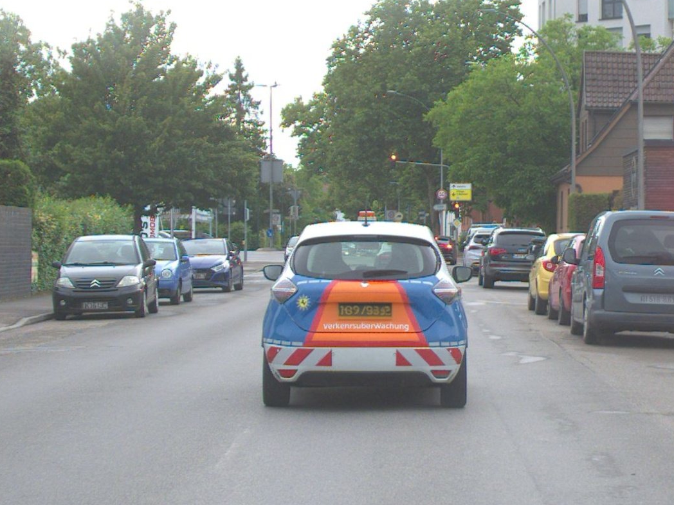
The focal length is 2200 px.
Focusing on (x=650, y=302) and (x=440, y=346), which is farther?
(x=650, y=302)

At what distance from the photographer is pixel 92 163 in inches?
2798

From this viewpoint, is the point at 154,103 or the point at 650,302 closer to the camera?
the point at 650,302

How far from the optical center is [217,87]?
2832 inches

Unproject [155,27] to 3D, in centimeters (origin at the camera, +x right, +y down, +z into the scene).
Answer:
(-600, -741, 7311)

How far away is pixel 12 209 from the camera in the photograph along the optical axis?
44.2 m

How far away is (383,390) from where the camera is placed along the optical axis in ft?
57.4

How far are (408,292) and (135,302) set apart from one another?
72.3ft

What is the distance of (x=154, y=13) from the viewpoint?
74075 mm

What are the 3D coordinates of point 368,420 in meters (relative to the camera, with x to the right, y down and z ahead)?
(0.24, 1.32, 17.38)

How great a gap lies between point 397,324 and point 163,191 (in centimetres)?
5357

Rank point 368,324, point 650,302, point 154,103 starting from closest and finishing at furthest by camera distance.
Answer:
1. point 368,324
2. point 650,302
3. point 154,103

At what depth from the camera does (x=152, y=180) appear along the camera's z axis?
7092 cm

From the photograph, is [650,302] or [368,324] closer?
[368,324]

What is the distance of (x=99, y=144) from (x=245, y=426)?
55.2 meters

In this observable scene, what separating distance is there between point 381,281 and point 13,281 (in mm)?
27761

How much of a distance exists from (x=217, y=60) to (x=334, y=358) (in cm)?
5507

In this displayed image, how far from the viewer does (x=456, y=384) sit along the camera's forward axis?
57.1 ft

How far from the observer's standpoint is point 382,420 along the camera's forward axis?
57.0 ft

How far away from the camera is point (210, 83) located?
236 feet

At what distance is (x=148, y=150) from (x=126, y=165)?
99 centimetres

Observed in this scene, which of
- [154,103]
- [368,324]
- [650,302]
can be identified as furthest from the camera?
[154,103]

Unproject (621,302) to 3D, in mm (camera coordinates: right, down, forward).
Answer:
(3638, 640, 28053)
